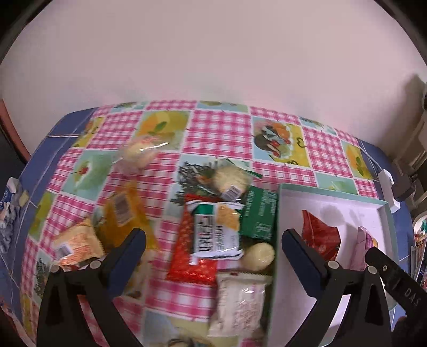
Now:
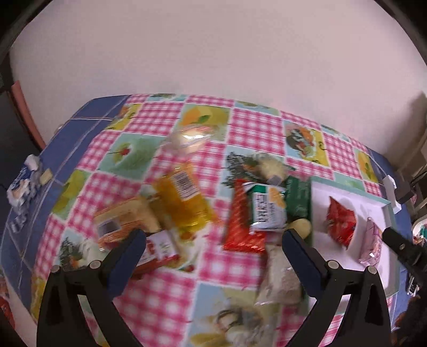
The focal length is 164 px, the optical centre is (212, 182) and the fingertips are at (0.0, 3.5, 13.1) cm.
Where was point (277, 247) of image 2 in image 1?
[231, 277]
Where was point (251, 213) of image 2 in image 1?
[193, 240]
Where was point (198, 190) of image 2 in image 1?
[133, 215]
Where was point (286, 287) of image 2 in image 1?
[241, 322]
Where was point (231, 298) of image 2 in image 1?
[179, 328]
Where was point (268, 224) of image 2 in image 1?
[213, 253]
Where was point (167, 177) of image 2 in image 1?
[111, 199]
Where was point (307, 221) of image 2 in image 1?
[269, 246]
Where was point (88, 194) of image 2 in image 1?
[54, 216]
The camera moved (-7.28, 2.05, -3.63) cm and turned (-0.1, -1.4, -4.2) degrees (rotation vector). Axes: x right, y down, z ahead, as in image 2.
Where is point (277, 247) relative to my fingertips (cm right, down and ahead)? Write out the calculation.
Same point in image 1: (231, 277)
Lens distortion: too large to triangulate
Depth ≈ 20.4 cm
Right of the camera ≈ 9.1 cm
Down from the camera ≈ 9.0 cm
Offset = (right, down, depth) − fingertips = (9.1, 9.0, 20.4) − (0.0, 3.5, 13.1) = (9.1, 5.5, 7.3) cm
Between the fingers? no
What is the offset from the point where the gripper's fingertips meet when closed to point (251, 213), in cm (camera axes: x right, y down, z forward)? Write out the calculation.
Same point in image 1: (193, 240)
Lens distortion: small
Corrected for the turn = (193, 240) rotated by (0.1, 1.4, 4.2) degrees = (193, 238)
Shift in x = 193 − 251 = -58 px
Pixels from centre = 193 − 212 = -19 px
Depth = (focal length × move right − pixels from centre × move ahead) ÷ shift = (164 × (-7.28) − (-19) × (-3.63)) ÷ (-58) = (-1193.92 − 68.97) ÷ (-58) = -1262.89 ÷ (-58) = 21.8 cm
Right of the camera ≈ 5.3 cm
Down from the camera ≈ 4.2 cm
Offset = (right, down, depth) − fingertips = (5.3, 4.2, 21.8) − (0.0, 3.5, 13.1) = (5.3, 0.7, 8.7) cm
Between the fingers? no
